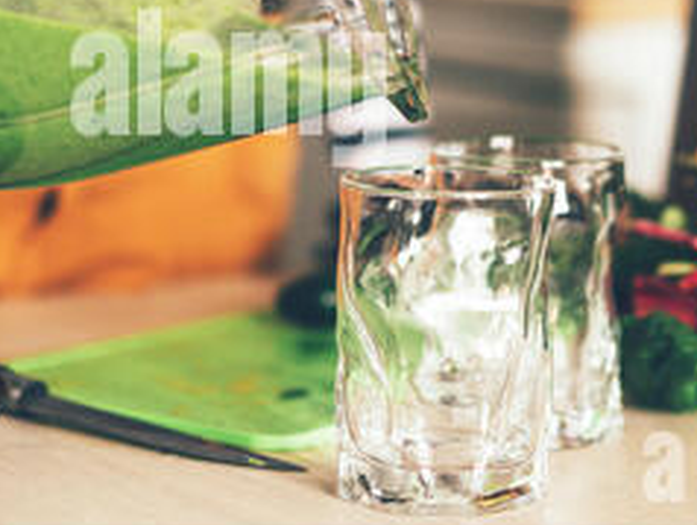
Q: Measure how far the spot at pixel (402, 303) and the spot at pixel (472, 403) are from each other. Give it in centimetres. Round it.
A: 4 centimetres.
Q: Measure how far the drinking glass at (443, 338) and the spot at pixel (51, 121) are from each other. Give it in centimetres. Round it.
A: 16 centimetres.
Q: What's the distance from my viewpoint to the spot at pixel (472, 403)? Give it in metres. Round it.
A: 0.78 metres.
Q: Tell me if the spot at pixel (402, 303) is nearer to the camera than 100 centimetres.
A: Yep.
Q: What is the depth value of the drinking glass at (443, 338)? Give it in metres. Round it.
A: 0.79 metres.
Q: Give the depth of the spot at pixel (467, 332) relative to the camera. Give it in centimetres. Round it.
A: 79 centimetres.
